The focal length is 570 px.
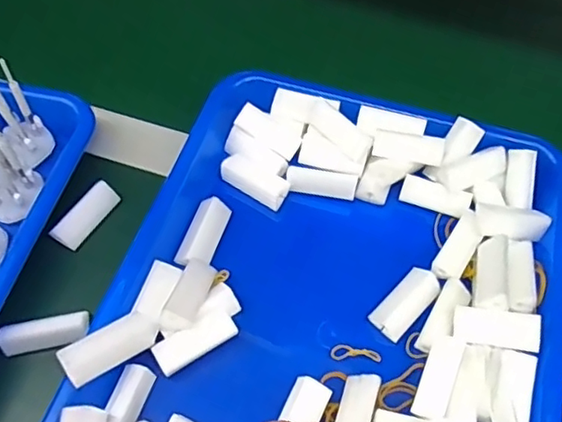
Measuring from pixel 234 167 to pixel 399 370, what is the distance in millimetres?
166

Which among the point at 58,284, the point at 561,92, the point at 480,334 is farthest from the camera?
the point at 561,92

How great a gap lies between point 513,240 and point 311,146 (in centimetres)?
14.6

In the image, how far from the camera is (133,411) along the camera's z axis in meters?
0.301

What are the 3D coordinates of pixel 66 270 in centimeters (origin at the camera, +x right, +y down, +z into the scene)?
(-13.2, 3.7, 36.3)

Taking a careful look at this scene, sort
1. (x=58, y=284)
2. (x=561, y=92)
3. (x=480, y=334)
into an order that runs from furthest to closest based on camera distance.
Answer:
1. (x=561, y=92)
2. (x=58, y=284)
3. (x=480, y=334)

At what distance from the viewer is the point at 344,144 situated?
38.4 centimetres

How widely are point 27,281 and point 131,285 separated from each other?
0.224 feet

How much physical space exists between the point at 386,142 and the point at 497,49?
0.792 meters

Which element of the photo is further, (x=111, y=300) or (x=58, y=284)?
(x=58, y=284)

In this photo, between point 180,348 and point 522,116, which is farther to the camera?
point 522,116

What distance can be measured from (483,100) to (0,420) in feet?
3.214

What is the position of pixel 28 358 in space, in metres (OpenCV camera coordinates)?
(-0.144, 0.085, 0.336)

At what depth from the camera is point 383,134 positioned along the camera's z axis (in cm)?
36.9

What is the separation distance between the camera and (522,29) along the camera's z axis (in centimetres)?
102.1

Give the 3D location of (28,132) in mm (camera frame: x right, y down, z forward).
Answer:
(-165, -51, 389)

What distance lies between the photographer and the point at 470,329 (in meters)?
0.313

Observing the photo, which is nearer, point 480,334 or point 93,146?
point 480,334

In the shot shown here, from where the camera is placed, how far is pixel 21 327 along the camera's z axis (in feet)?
1.088

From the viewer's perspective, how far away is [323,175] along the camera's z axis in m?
0.381

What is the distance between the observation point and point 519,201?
364mm

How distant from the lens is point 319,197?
15.20 inches

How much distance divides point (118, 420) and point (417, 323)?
173mm
